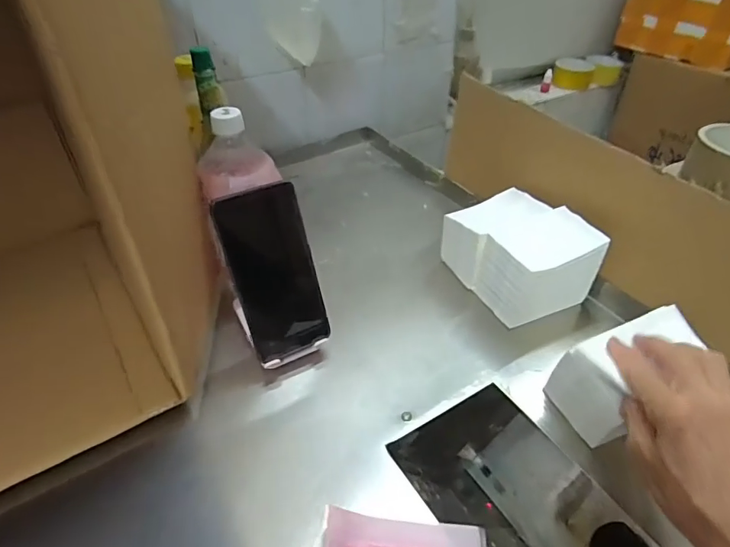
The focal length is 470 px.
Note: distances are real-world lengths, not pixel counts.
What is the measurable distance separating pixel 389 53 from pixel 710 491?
0.739 m

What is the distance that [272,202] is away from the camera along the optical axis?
1.372 feet

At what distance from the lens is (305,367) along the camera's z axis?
0.478 meters

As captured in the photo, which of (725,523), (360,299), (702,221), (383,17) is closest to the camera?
(725,523)

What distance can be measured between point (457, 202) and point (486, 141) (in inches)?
4.26

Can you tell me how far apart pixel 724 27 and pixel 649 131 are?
0.263 m

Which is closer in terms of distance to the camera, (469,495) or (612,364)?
(612,364)

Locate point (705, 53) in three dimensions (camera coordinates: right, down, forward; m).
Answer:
(0.721, -0.464, 0.993)

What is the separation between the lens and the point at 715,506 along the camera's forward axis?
271mm

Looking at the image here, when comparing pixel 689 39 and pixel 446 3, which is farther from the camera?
pixel 689 39

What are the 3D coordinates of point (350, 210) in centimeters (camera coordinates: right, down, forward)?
(-2.1, -9.2, 68.8)

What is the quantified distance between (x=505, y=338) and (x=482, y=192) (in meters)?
0.218

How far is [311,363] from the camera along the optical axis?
483 mm

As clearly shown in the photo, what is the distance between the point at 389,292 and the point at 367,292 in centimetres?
2.5

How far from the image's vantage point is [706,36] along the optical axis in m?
0.971

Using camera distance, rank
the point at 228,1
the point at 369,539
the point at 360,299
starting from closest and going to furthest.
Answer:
1. the point at 369,539
2. the point at 360,299
3. the point at 228,1

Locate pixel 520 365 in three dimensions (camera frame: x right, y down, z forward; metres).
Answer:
(0.153, 0.091, 0.463)

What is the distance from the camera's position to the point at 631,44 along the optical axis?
1100 mm

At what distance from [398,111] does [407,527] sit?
708mm

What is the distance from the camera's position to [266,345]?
0.448m

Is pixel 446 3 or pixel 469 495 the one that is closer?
pixel 469 495

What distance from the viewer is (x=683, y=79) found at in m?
1.042

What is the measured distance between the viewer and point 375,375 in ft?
1.530
